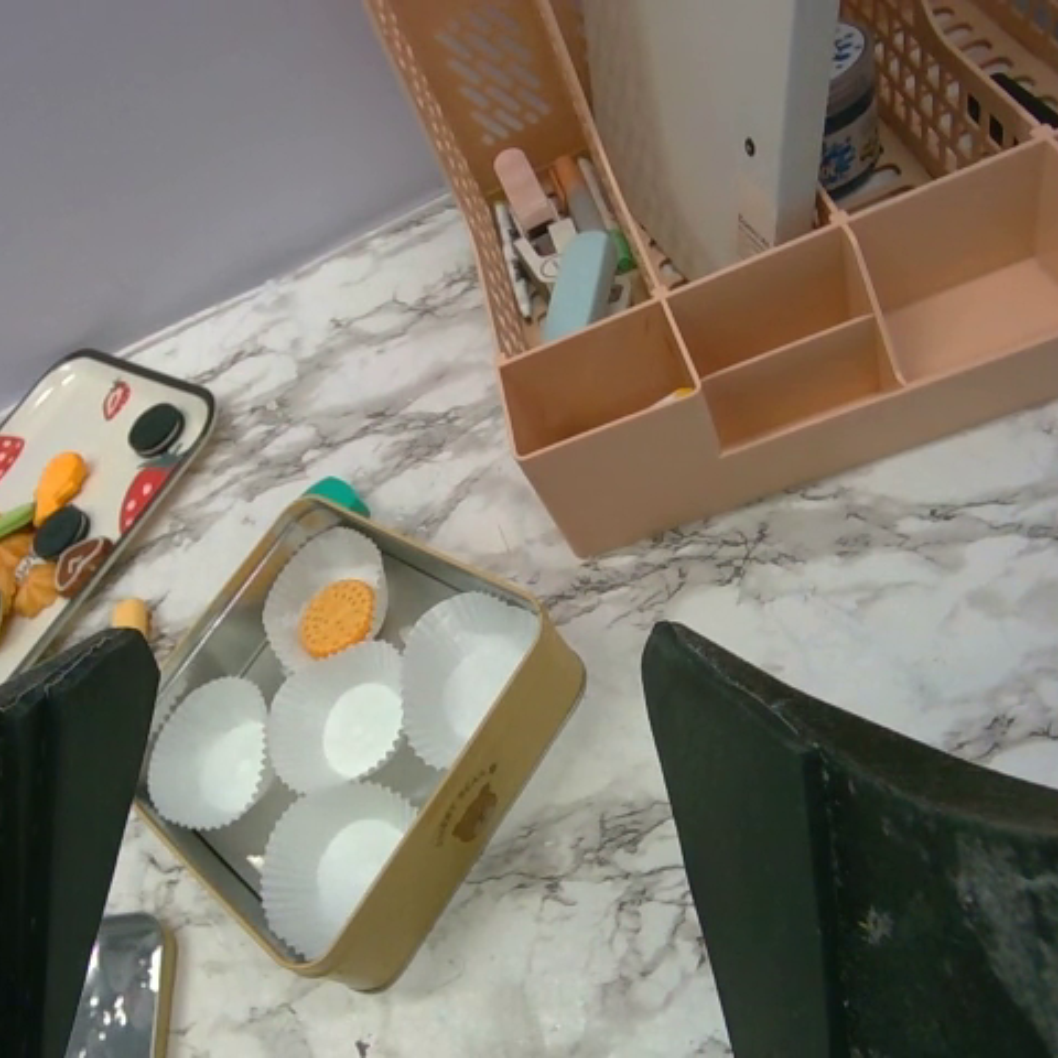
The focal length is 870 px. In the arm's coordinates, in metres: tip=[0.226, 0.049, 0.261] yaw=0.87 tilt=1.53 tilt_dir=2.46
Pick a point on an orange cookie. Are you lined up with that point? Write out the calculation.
Orange cookie: pixel (336, 622)
Spot straight below the gripper: (701, 945)
Gap right in the image ≈ -0.156 m
Gap up in the image ≈ 0.174 m
Image right, in the arm's axes = (cos(yaw), sin(yaw)) = (cos(0.87), sin(0.87)) = (0.645, 0.764)
Image up, in the arm's axes = (-sin(yaw), cos(yaw)) = (-0.764, 0.645)
Move = gap right × image right + gap up × image up = -0.156 × (0.645, 0.764) + 0.174 × (-0.764, 0.645) = (-0.234, -0.007) m
Goal = tip + move = (0.226, 0.049) + (-0.234, -0.007) = (-0.008, 0.042) m
Distance to move = √((-0.234)² + (-0.007)²) = 0.234 m
Lined up (within 0.02 m)? 0.234 ≥ 0.02, so no
